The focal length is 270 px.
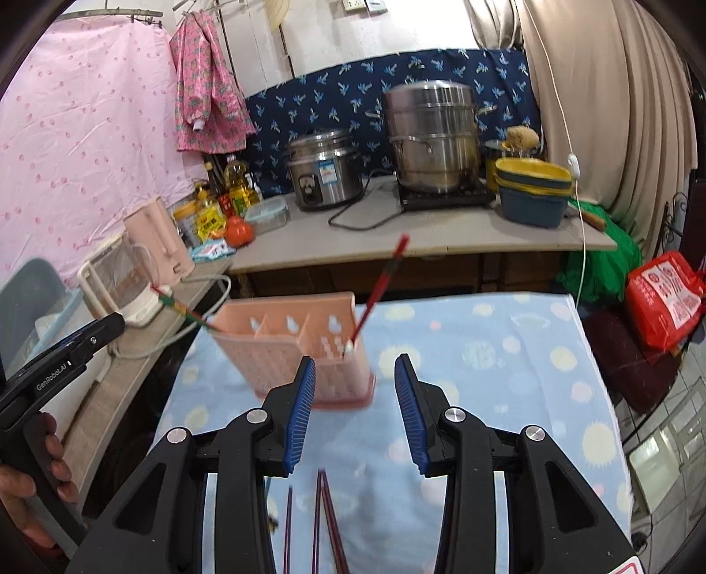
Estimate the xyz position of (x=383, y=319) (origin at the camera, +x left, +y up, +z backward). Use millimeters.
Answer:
(-49, -40, -470)

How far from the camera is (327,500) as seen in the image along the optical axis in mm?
247

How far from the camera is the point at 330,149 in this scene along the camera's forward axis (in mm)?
778

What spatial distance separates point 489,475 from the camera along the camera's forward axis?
5.1cm

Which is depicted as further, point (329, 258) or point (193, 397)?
point (329, 258)

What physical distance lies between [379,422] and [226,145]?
1188mm

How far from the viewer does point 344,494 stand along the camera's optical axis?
0.824ft

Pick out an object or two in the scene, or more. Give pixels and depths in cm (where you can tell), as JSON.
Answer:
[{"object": "red-and-green chopstick", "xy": [185, 311], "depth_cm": 28.4}, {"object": "pink slotted utensil holder", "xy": [282, 345], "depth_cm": 27.7}, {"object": "blue dotted cloth", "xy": [485, 353], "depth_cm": 36.5}, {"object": "red chopstick", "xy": [379, 287]}]

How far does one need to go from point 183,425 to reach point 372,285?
60.3cm

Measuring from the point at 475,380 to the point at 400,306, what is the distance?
0.20 metres

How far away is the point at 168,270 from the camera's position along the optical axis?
2.023ft

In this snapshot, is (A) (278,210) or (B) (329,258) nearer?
(B) (329,258)

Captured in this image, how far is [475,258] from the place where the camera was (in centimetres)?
70.7

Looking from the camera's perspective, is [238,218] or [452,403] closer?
[452,403]

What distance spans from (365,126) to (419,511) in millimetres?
1149

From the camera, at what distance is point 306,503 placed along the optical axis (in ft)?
0.81

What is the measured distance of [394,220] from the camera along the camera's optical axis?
0.73 metres

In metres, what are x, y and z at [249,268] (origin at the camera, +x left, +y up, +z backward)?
(0.282, 0.075, -0.689)
